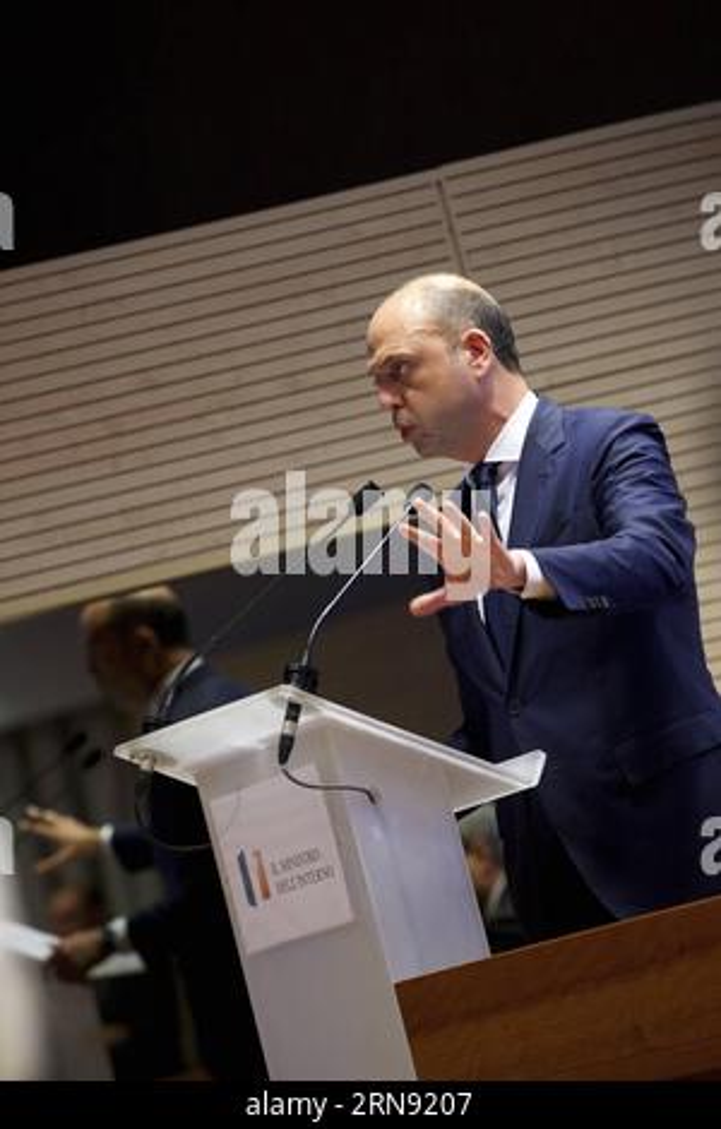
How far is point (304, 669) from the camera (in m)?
5.703
